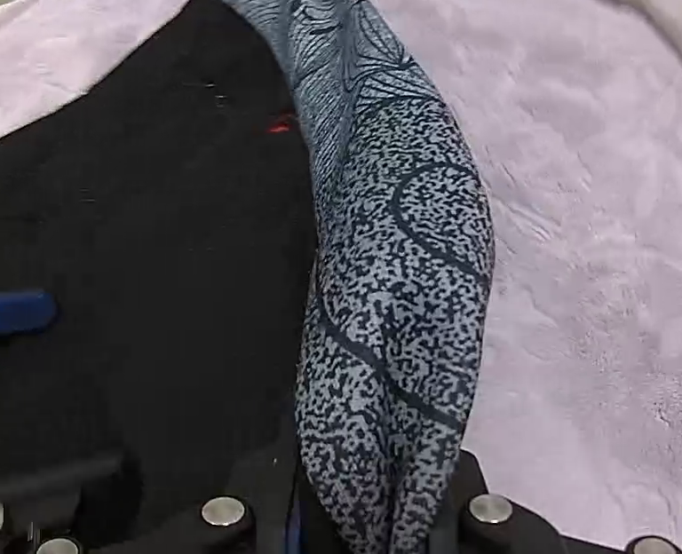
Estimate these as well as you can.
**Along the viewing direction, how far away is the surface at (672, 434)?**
0.175 metres

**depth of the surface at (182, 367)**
0.192 metres

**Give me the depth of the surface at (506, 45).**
0.286 metres

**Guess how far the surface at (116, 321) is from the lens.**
0.207 metres

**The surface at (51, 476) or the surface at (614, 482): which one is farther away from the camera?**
The surface at (614, 482)

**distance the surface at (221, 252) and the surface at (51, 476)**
0.115 metres

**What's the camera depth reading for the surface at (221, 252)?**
0.219 metres

